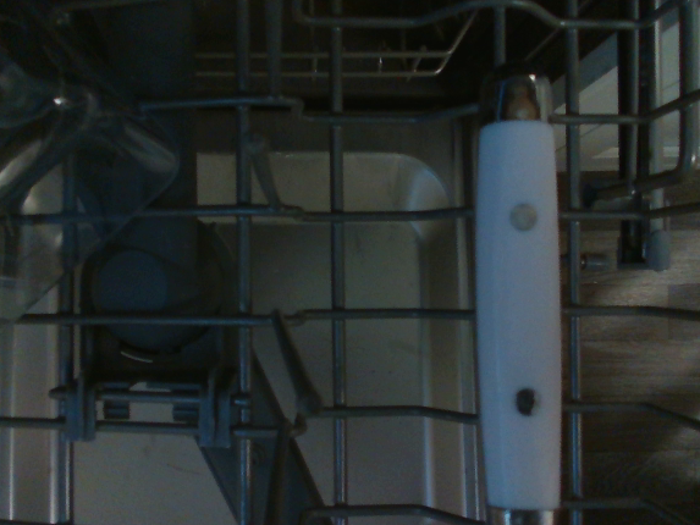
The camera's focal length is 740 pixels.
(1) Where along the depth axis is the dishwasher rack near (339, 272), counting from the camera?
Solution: 23.8 cm
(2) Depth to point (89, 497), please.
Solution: 59.8 cm
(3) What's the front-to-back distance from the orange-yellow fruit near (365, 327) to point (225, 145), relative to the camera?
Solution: no orange-yellow fruit visible
